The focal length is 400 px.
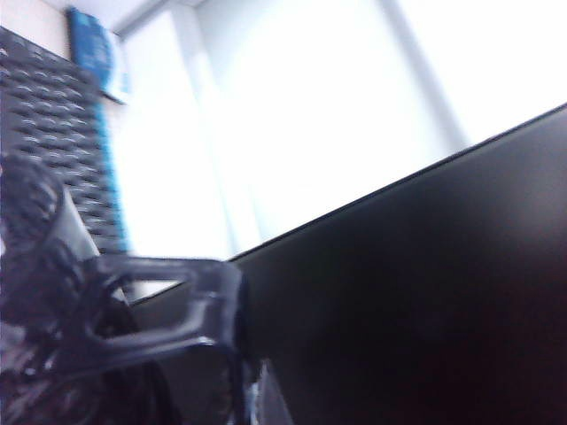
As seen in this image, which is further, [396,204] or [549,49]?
[549,49]

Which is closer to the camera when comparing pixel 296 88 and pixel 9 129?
pixel 9 129

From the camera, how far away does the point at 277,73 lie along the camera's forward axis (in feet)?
1.74

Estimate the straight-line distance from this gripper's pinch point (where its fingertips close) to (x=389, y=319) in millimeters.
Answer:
127

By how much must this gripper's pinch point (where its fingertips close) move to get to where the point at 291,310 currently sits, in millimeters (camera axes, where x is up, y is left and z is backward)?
(-20, -11, -136)

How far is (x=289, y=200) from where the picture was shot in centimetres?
49.2

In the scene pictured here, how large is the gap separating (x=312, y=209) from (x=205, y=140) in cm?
18.4

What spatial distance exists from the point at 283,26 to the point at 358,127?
0.18 metres

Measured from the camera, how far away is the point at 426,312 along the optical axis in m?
0.20

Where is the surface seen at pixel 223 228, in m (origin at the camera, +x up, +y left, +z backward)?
(-0.022, 0.082, -0.511)

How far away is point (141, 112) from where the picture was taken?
606mm

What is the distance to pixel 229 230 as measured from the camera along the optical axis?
508 millimetres

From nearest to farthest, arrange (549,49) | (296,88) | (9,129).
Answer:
(9,129) < (549,49) < (296,88)

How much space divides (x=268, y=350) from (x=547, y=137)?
0.18 m

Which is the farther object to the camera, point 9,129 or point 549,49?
point 549,49

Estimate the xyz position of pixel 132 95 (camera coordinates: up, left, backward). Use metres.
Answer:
(0.178, 0.239, -0.620)

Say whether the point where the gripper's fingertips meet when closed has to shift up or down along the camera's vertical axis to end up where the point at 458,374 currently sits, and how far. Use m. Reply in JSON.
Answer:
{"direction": "down", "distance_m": 0.039}

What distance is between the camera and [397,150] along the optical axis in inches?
17.62

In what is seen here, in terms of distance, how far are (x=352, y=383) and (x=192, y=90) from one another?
47.8 cm

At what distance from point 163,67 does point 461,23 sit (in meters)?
0.41

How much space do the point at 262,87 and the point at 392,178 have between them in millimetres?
218

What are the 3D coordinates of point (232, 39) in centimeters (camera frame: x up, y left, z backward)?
(24.3, 7.9, -57.1)

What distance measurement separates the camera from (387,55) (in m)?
0.47

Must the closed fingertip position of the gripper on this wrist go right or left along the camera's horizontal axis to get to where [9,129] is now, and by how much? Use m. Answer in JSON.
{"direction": "left", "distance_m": 0.231}

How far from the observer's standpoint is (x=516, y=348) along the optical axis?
0.590 ft

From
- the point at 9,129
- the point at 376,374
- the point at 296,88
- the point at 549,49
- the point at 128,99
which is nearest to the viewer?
the point at 376,374

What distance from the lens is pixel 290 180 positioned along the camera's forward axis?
0.50 metres
